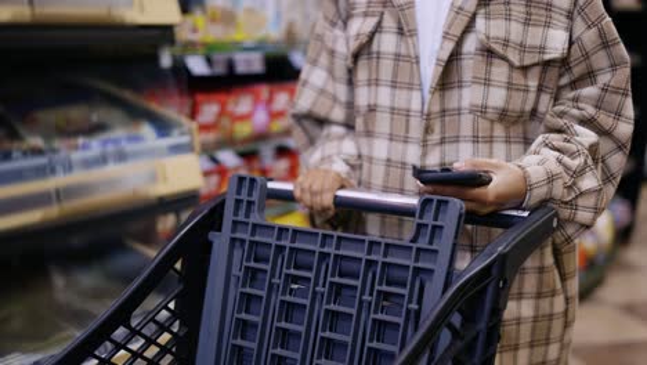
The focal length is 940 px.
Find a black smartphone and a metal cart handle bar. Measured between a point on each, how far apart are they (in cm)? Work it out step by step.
Black smartphone: at (452, 177), depth ≈ 169.1 cm
Metal cart handle bar: at (391, 203), depth ≈ 175.6 cm
Gap in the image plane ≈ 11.6 cm
Depth gap = 175.6 - 169.1 = 6.5 cm
Distance = sqrt(gap in the image plane^2 + depth gap^2) = sqrt(11.6^2 + 6.5^2) = 13.3 cm
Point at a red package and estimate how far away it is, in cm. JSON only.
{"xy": [249, 112], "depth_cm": 285.9}
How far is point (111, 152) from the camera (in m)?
2.24
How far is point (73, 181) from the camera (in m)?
2.15
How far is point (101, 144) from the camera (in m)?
2.24
